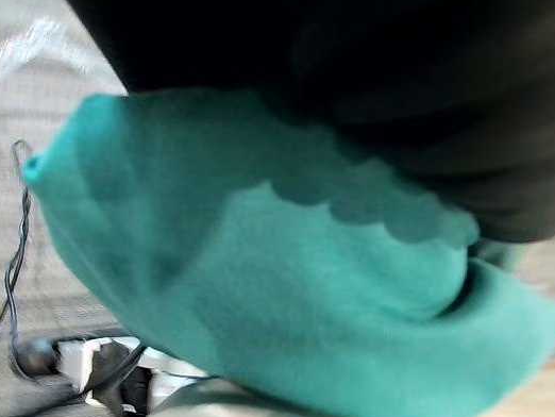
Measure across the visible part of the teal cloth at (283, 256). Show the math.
Real size: about 13.9 cm
Edges: (48, 147), (531, 372)
Size in the image = sqrt((531 - 48)^2 + (372 - 147)^2) = 533 px
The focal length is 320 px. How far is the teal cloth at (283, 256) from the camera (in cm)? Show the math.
Depth = focal length * real size / size in the image = 320 * 13.9 / 533 = 8.3 cm
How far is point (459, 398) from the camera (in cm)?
8.2
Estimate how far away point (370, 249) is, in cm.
8.1
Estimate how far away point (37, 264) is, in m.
0.664
